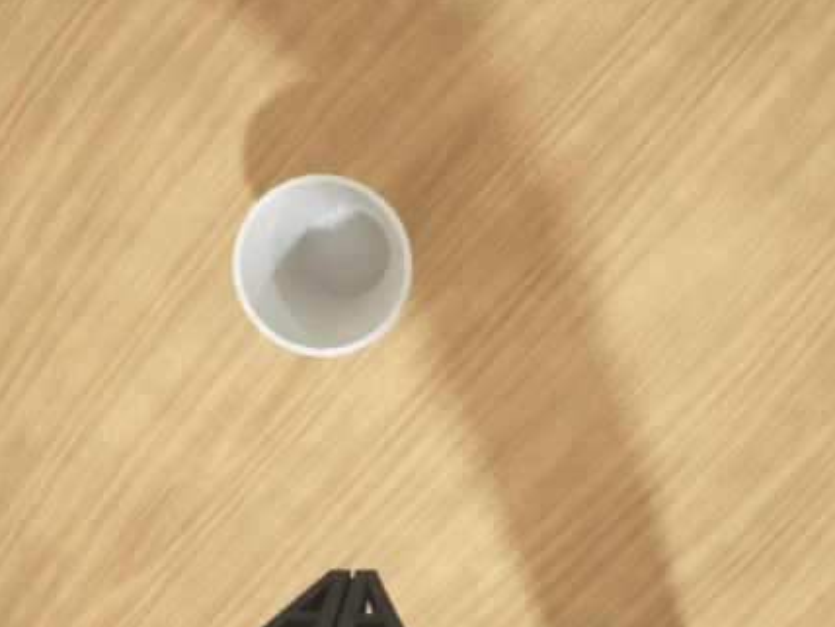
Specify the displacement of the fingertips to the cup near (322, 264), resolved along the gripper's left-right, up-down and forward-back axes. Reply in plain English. 43 mm left, 50 mm up and 231 mm forward in the hand's frame.
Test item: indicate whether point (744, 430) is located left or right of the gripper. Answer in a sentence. I'd say right.
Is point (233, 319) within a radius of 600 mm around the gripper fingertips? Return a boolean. True
